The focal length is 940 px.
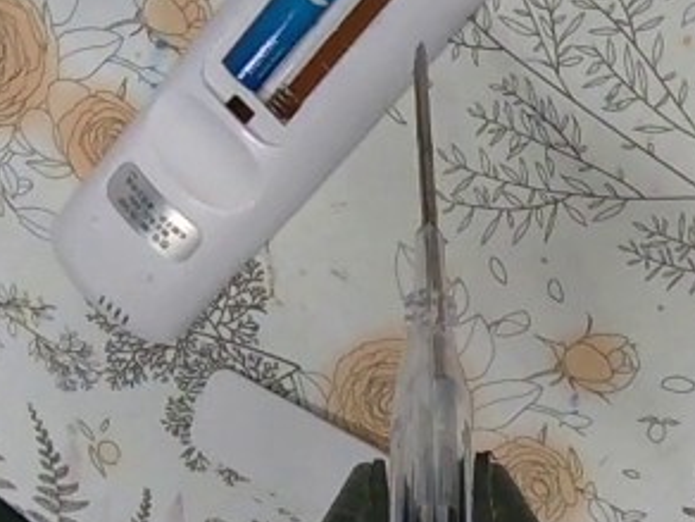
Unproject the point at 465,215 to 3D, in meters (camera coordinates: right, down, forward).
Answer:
(0.030, -0.011, 0.240)

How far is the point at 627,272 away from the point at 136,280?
4.87 inches

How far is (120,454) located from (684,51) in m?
0.192

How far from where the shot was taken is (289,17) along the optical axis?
22.5 cm

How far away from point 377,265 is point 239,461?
2.83 inches

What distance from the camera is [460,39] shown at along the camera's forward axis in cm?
23.3

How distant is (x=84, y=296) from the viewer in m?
0.260

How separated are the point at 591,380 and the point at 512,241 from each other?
0.041 m

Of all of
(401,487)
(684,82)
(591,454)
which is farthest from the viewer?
(591,454)

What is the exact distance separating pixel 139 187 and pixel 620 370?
129 mm

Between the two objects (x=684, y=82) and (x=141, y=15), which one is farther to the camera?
(x=141, y=15)

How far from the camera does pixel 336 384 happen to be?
0.257 m

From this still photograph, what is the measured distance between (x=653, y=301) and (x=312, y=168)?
9.1 centimetres

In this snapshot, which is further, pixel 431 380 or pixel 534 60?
pixel 534 60

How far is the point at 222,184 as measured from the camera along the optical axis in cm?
23.5

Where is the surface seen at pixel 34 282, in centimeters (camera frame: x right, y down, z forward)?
(-8.9, 0.7, 28.0)

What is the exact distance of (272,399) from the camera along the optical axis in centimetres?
26.3

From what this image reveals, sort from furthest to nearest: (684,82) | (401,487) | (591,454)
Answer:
(591,454)
(684,82)
(401,487)

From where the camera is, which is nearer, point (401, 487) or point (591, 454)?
point (401, 487)

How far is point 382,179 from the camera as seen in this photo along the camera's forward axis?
0.802 ft

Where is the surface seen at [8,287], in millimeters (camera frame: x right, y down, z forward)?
(-97, 8, 282)

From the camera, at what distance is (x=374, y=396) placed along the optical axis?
0.836ft

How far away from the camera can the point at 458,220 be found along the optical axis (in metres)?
0.241
